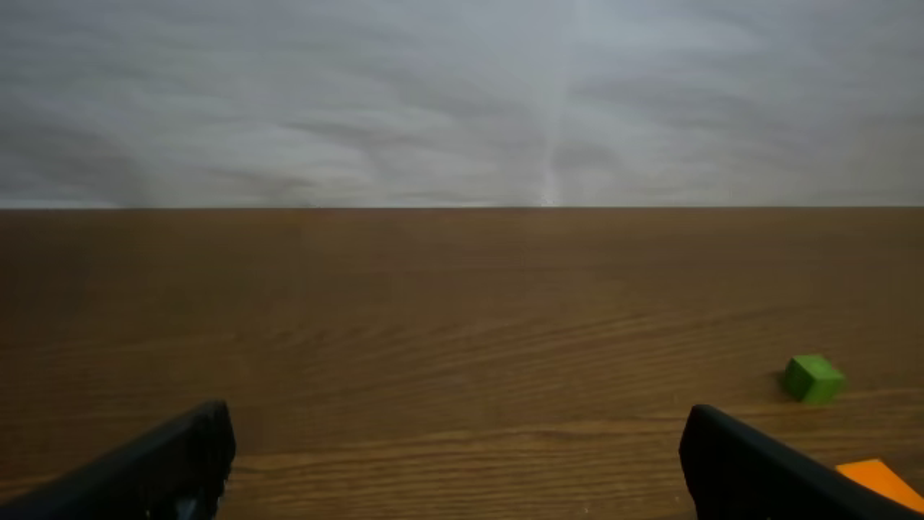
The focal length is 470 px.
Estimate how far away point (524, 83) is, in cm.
59.5
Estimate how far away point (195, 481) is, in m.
0.09
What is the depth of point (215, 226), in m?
0.56
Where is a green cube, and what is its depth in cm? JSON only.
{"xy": [813, 379], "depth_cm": 35.6}
